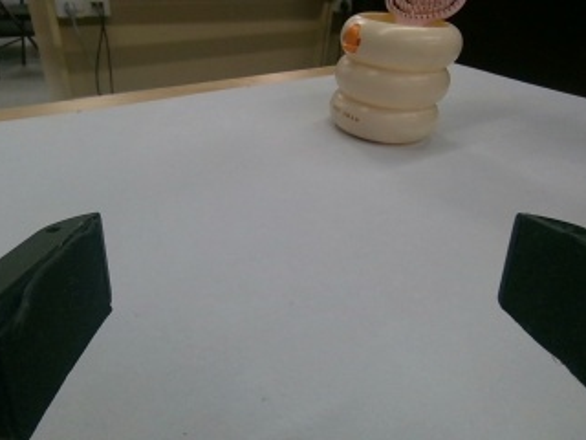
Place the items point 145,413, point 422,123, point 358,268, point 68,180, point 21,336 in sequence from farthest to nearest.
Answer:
1. point 422,123
2. point 68,180
3. point 358,268
4. point 145,413
5. point 21,336

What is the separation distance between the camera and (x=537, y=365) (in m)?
0.18

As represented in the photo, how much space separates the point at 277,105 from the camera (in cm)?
44.0

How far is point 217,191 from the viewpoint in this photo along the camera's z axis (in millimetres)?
278

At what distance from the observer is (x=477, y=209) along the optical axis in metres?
0.29

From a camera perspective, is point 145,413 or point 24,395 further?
point 145,413

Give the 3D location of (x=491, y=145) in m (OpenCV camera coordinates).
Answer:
(0.193, -0.072, 0.402)

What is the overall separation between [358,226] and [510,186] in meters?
0.15

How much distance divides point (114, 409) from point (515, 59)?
0.90m

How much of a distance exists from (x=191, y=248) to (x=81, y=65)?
143.0 centimetres

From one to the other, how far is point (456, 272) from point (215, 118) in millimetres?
269

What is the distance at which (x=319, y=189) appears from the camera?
296mm

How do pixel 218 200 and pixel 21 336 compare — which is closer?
pixel 21 336

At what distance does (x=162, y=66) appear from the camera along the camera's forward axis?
1506mm

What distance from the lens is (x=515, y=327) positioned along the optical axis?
0.664 ft

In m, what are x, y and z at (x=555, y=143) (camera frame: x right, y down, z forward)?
(0.264, -0.077, 0.421)

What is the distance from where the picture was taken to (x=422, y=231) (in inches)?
10.36
